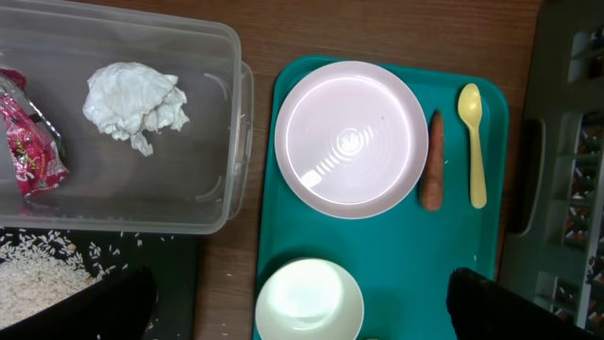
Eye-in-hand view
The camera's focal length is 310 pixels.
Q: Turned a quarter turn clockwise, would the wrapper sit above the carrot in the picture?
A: yes
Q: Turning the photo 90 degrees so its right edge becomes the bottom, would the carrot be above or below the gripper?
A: below
